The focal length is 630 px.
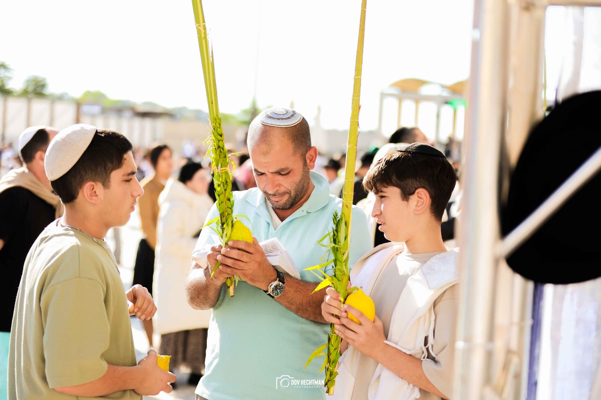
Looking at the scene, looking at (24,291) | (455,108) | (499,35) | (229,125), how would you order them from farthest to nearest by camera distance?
1. (229,125)
2. (455,108)
3. (24,291)
4. (499,35)

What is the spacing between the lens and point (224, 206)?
2.21 m

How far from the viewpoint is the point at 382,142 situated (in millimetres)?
12906

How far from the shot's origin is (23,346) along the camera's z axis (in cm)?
204

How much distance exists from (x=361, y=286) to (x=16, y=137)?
2591cm

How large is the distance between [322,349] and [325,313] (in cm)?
13

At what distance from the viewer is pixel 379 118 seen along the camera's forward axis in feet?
49.3

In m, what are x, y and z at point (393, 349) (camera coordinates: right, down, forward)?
(0.30, 0.49, 2.04)

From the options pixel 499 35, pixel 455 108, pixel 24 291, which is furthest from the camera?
pixel 455 108

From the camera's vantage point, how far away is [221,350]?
7.72 ft

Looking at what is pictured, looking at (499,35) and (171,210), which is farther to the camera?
(171,210)

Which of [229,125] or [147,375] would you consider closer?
[147,375]

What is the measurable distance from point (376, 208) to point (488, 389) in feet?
3.33

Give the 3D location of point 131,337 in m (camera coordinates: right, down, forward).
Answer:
(-0.59, 0.48, 2.20)

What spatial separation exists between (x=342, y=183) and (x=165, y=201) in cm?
160

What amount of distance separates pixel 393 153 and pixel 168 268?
149 inches

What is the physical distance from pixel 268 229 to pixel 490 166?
1.36 m

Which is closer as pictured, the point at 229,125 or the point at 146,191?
the point at 146,191

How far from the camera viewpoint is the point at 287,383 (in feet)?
7.53

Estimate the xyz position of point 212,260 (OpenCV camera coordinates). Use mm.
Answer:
(-308, 213, 2205)

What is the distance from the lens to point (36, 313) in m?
1.94

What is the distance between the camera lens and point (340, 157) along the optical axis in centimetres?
960

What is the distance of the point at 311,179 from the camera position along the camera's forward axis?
104 inches
